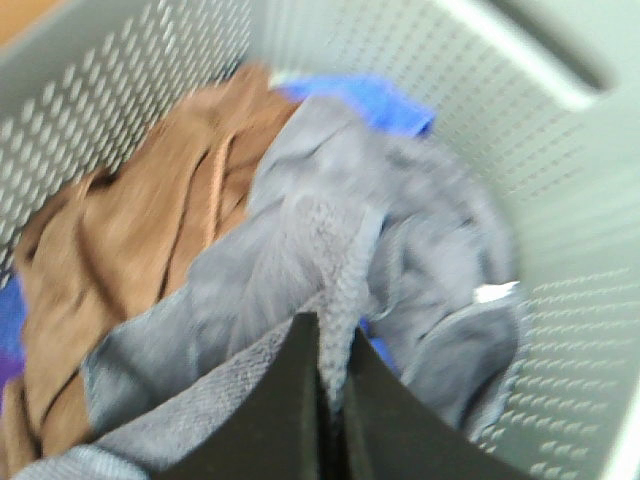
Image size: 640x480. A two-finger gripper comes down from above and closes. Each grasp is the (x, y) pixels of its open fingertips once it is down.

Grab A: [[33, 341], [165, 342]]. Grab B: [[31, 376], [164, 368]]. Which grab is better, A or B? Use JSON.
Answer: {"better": "B", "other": "slips"}

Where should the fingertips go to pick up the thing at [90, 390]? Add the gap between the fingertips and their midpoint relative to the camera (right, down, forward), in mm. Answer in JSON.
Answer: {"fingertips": [[49, 383], [147, 363]], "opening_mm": 42, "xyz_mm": [-102, 72, 232]}

